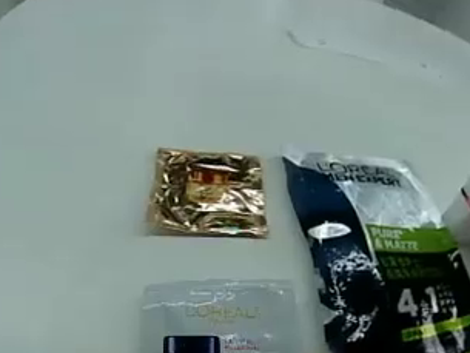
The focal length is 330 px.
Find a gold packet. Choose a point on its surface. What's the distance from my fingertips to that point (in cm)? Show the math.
Where the fingertips would meet: at (206, 339), depth: about 12.4 cm
Gold packet: at (207, 191), depth: about 18.3 cm
Ahead = object depth - fingertip depth = 18.3 - 12.4 = 5.9 cm
Right of the fingertips: about -0.1 cm
Down from the fingertips: about -6.3 cm
Straight-line distance = sqrt(ahead^2 + right^2 + down^2) = sqrt(5.9^2 + (-0.1)^2 + (-6.3)^2) = 8.6 cm
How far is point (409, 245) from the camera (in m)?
0.171
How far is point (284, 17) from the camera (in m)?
0.422
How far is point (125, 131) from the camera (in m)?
0.210
